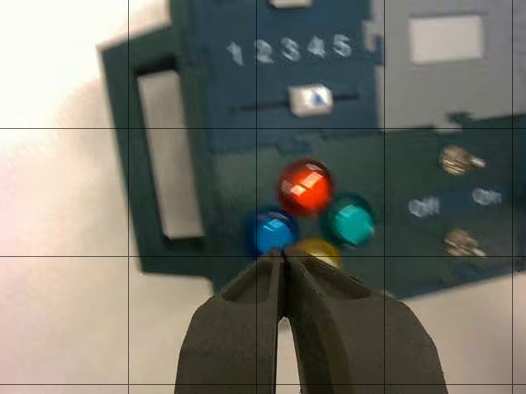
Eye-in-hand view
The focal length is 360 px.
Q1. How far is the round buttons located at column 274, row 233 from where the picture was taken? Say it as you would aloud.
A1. nineteen centimetres

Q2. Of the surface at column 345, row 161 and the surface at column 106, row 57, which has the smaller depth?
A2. the surface at column 106, row 57

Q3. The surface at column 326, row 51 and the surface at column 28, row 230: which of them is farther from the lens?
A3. the surface at column 28, row 230

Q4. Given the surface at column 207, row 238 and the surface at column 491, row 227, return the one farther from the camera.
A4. the surface at column 491, row 227

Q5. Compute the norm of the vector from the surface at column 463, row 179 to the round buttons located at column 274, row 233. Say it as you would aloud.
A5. thirteen centimetres

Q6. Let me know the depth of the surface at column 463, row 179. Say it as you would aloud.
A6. twenty-three centimetres

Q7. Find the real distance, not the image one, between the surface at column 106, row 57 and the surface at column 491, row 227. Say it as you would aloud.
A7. twenty-five centimetres

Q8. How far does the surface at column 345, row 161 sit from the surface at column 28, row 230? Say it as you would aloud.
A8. twenty-three centimetres

